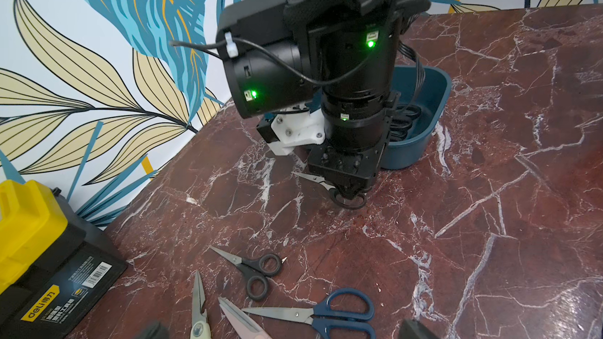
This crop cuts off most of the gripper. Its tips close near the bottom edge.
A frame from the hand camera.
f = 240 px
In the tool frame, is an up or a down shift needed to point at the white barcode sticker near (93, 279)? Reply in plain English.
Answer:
In the end effector's frame, the vertical direction toward the white barcode sticker near (93, 279) is down.
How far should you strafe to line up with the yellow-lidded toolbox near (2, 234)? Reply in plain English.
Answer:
The left-right offset of the yellow-lidded toolbox near (2, 234) with respect to the end effector is 35.7 centimetres to the left.
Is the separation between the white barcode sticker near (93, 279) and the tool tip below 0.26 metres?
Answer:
no
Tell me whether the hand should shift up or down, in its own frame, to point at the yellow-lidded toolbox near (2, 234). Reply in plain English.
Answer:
For pointing at the yellow-lidded toolbox near (2, 234), the required vertical shift in the gripper's frame is down.
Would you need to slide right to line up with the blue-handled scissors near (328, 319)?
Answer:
yes
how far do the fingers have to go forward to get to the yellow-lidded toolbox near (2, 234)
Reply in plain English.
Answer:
The forward distance from the fingertips along the tool axis to the yellow-lidded toolbox near (2, 234) is 18.9 centimetres.
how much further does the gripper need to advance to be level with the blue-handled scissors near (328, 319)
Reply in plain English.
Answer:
Measured along the approach axis, the fingertips are short of the blue-handled scissors near (328, 319) by 12.5 centimetres.
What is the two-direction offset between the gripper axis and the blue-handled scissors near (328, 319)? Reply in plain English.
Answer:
To line the gripper up with the blue-handled scissors near (328, 319) in its own frame, it should move 5.2 centimetres to the right and 16.1 centimetres down.
